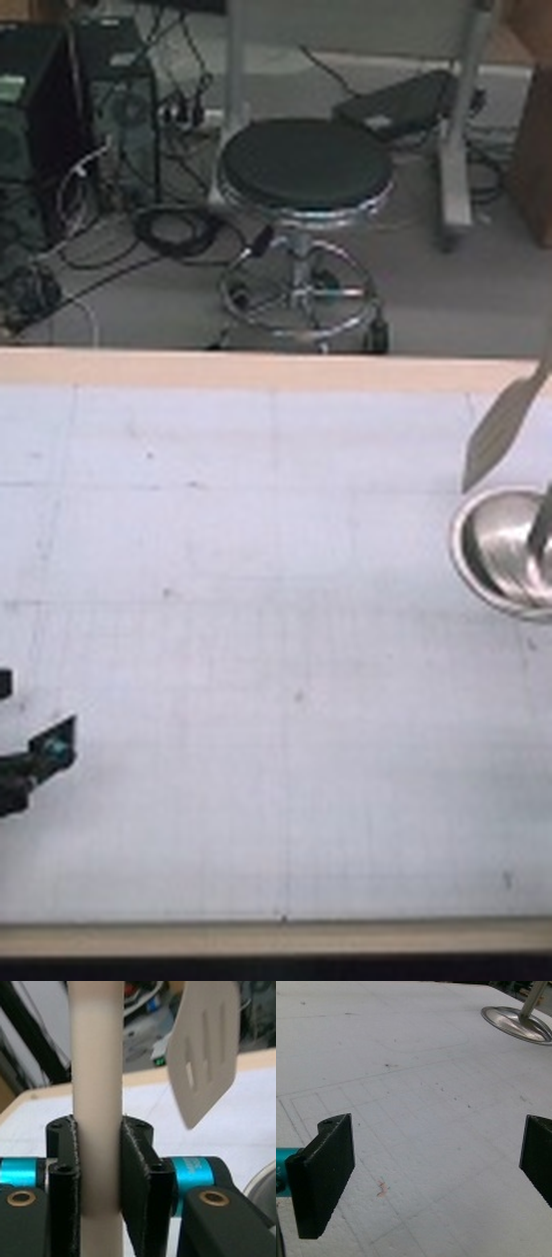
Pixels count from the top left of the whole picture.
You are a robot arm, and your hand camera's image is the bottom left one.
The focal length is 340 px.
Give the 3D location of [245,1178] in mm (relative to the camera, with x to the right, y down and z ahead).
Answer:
(90, 52, 315)

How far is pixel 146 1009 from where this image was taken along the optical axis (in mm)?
3016

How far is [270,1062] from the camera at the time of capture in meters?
0.438

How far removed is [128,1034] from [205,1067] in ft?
8.626

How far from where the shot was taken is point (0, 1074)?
7.112 ft

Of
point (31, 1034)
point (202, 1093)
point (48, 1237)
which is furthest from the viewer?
point (31, 1034)

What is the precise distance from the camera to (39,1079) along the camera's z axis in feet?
5.626

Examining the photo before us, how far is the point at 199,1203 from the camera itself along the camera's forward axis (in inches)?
2.76

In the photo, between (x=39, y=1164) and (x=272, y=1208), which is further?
(x=272, y=1208)

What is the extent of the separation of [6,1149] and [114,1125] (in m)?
0.550

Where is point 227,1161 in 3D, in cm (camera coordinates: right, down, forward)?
(8.0, 4.0, 34.0)

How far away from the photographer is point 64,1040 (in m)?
2.529

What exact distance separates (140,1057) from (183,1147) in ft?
6.470

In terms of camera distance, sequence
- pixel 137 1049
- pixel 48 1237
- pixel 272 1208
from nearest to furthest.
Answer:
pixel 48 1237
pixel 272 1208
pixel 137 1049

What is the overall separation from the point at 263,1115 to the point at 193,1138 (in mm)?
70

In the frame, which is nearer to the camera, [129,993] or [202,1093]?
[202,1093]

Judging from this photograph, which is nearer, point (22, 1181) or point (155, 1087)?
point (22, 1181)

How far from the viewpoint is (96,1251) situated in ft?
0.302

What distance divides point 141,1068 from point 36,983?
3.230 ft

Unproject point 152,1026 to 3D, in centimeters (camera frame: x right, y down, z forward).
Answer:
(9.5, -69.4, 265.1)

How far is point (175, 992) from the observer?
272.6 centimetres

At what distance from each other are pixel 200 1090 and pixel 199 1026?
0.042 meters

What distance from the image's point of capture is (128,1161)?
0.090 meters
